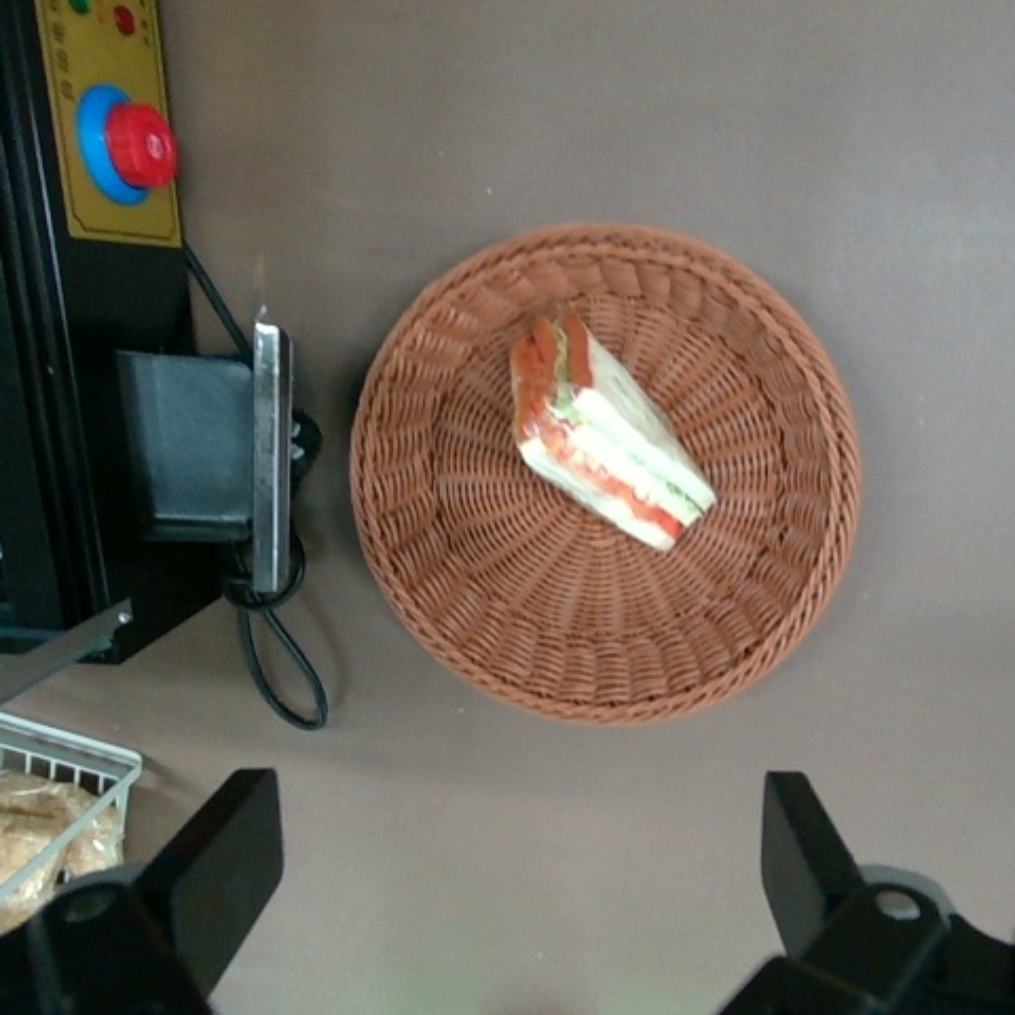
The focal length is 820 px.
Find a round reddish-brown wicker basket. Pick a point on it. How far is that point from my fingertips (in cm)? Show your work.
Where the fingertips would meet: pixel (528, 781), depth ~ 16.3 cm
Round reddish-brown wicker basket: pixel (459, 569), depth ~ 53.8 cm
Forward = object depth - fingertip depth = 53.8 - 16.3 = 37.5 cm
Right of the fingertips ~ -7.3 cm
Down from the fingertips ~ -1.9 cm
Distance = sqrt(forward**2 + right**2 + down**2) = sqrt(37.5**2 + (-7.3)**2 + (-1.9)**2) = 38.3 cm
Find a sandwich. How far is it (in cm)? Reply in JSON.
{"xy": [605, 436], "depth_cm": 39.3}
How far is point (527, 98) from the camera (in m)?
0.47
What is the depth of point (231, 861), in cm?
12.8
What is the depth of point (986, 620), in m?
0.52
